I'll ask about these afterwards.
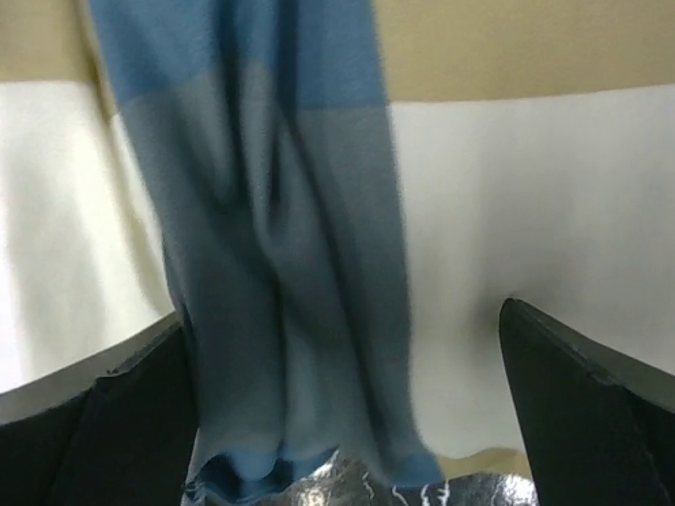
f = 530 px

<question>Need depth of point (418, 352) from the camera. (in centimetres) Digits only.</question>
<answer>15.6</answer>
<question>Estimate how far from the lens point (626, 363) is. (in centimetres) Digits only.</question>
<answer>9.4</answer>
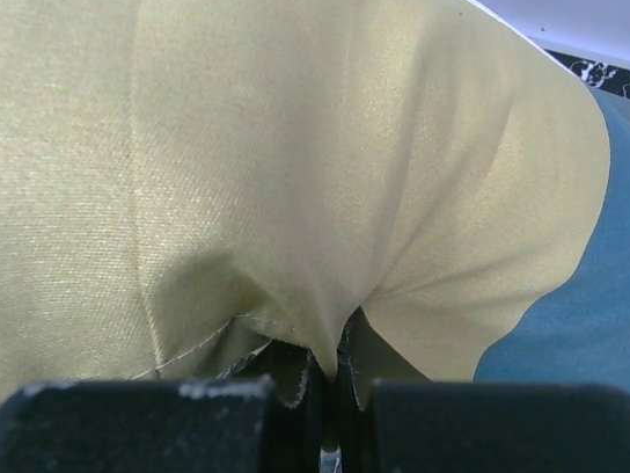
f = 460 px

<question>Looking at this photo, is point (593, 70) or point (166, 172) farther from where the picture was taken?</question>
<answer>point (593, 70)</answer>
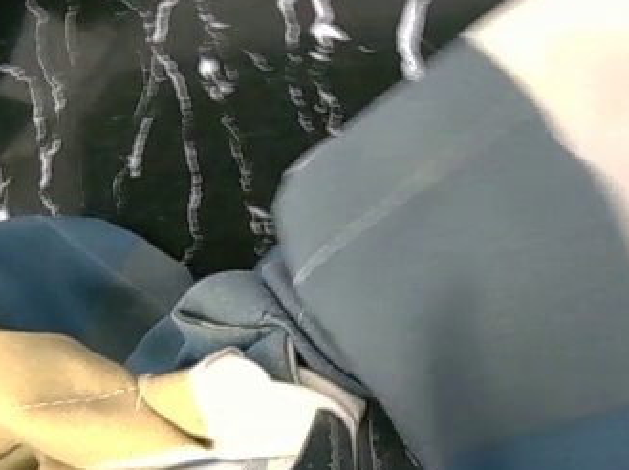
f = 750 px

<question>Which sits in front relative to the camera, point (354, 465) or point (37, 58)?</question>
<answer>point (354, 465)</answer>
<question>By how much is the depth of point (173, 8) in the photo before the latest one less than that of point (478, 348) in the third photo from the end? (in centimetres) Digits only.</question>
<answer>6.2</answer>
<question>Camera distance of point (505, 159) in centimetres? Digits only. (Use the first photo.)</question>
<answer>13.6</answer>
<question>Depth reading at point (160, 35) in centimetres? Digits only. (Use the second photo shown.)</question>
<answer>9.0</answer>
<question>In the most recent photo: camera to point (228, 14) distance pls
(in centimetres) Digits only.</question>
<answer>34.9</answer>
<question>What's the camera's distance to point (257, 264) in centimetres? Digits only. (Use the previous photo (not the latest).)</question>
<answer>8.8</answer>
